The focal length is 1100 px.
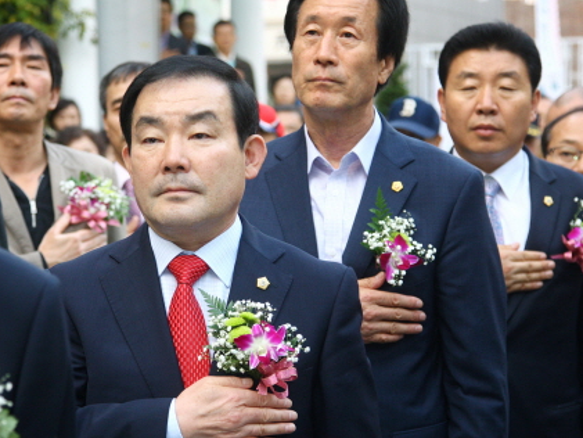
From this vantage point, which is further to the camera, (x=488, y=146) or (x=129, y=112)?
(x=488, y=146)

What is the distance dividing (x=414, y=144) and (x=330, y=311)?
40.9 inches

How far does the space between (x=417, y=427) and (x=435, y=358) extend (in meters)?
0.25

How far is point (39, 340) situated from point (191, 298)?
0.94 m

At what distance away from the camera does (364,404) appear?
301 centimetres

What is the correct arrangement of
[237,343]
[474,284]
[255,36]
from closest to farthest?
1. [237,343]
2. [474,284]
3. [255,36]

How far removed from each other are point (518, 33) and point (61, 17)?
7.56 meters

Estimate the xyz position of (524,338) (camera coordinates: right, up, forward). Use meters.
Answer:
(0.93, -0.48, 4.37)

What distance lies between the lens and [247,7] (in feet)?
45.0

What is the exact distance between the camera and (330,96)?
12.5 ft

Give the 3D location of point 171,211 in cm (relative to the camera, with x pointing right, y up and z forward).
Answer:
(-33, 2, 298)

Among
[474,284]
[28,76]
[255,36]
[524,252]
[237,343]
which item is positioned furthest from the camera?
[255,36]

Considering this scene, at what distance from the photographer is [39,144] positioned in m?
5.48

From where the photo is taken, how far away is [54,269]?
10.4 ft

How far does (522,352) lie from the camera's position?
4384 mm

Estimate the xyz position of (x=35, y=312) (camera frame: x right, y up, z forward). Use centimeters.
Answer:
(-49, -18, 210)

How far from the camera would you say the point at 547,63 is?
1509cm

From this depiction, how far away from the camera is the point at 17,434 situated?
197 centimetres

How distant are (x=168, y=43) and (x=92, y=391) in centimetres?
1040

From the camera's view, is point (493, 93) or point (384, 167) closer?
point (384, 167)

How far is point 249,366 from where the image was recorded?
2.78 m

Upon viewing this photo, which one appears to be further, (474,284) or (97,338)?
(474,284)

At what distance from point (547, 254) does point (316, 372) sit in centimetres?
180
